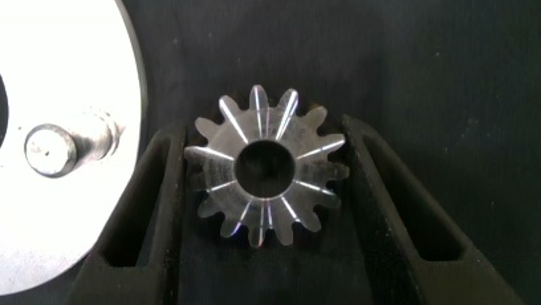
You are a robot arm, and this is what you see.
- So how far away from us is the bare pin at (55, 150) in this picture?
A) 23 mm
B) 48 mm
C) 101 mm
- C) 101 mm
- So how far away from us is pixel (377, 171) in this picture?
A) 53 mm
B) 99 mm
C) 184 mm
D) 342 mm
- B) 99 mm
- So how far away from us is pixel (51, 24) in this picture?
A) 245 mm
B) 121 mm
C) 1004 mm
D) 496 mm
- B) 121 mm
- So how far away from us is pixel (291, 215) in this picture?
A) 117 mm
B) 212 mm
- A) 117 mm
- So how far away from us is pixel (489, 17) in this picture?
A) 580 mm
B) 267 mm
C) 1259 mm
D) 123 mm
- D) 123 mm
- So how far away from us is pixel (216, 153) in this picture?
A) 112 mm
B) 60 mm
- A) 112 mm
